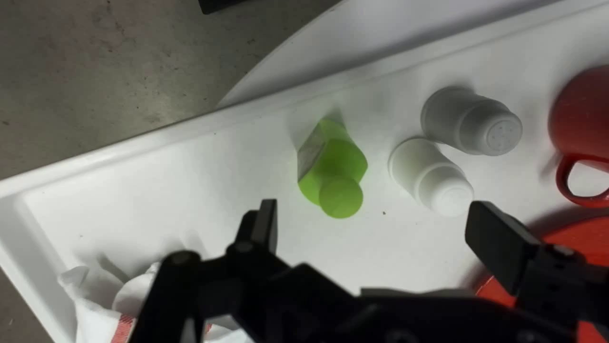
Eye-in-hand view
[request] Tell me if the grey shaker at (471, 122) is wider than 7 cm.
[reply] No
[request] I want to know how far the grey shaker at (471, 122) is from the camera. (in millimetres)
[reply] 214 mm
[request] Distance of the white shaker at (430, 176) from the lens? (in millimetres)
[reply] 225 mm
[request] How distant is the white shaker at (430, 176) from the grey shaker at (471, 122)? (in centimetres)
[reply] 4.1 cm
